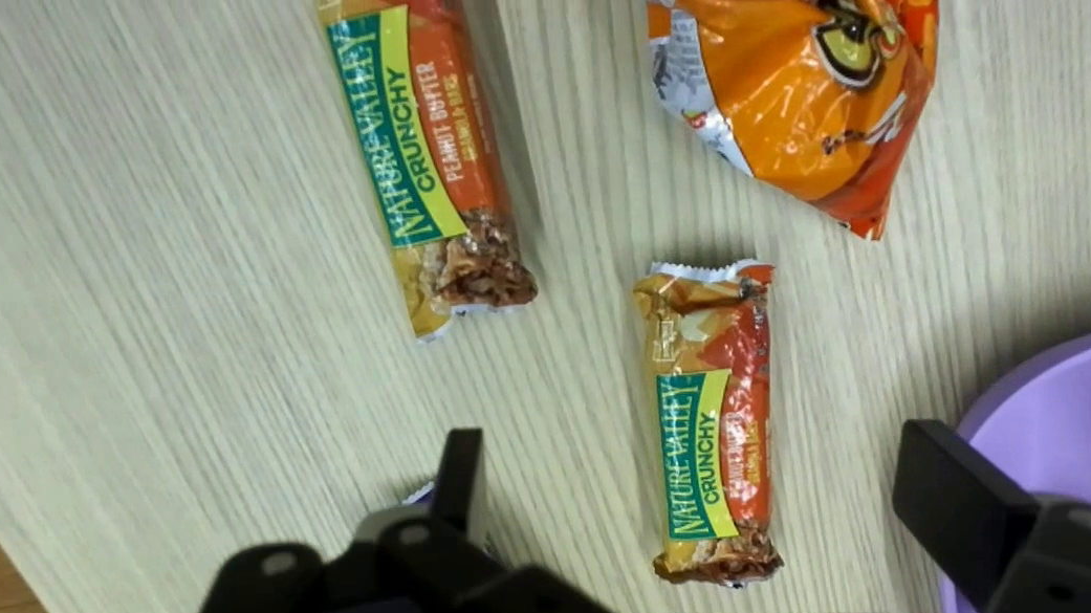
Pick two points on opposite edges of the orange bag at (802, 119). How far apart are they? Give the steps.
Actual size ≈ 6.2 cm
Opposite edges: (683, 119), (918, 119)
Size in pixels = 918 - 683 = 235 px
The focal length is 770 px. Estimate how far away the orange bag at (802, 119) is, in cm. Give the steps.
Depth = focal length · actual size / size in pixels = 770 · 6.2 / 235 = 20.3 cm
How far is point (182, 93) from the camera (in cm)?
25.2
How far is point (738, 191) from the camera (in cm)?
25.6
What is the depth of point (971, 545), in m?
0.134
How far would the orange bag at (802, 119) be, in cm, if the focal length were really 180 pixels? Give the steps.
Depth = focal length · actual size / size in pixels = 180 · 6.2 / 235 = 4.7 cm
